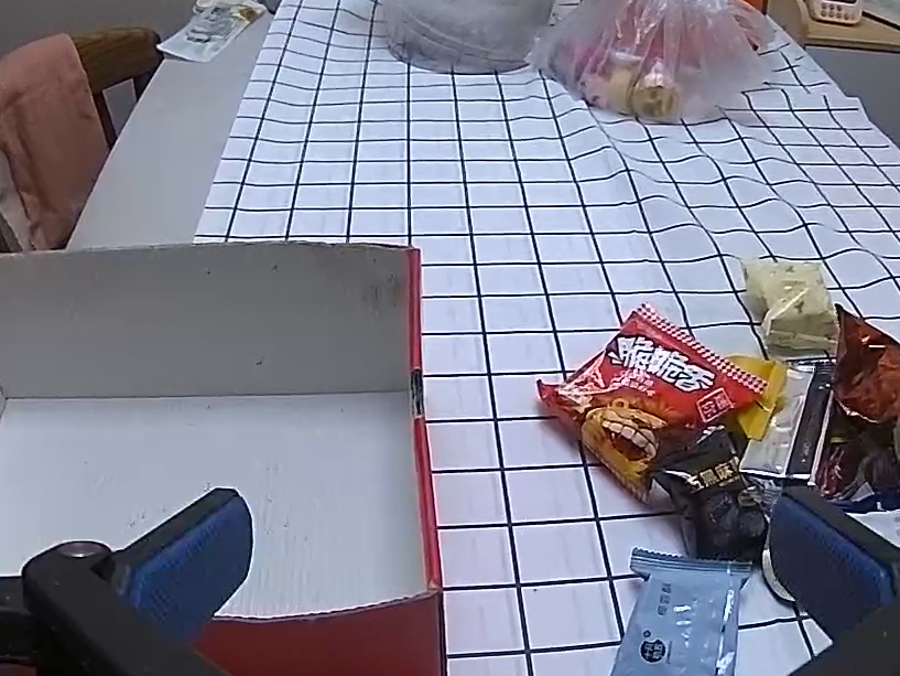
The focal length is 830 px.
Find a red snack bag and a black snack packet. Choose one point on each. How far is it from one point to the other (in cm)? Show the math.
Red snack bag: at (652, 388), depth ≈ 46.3 cm
Black snack packet: at (719, 507), depth ≈ 40.2 cm
Offset in the image plane ≈ 6.1 cm
Depth offset = 46.3 − 40.2 = 6.1 cm
Straight-line distance = √(offset in the image plane² + depth offset²) = √(6.1² + 6.1²) = 8.6 cm
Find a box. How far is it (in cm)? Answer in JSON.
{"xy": [65, 393], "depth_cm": 46.1}
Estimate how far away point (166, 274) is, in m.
0.42
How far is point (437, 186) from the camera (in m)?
0.68
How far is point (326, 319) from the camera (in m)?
0.45
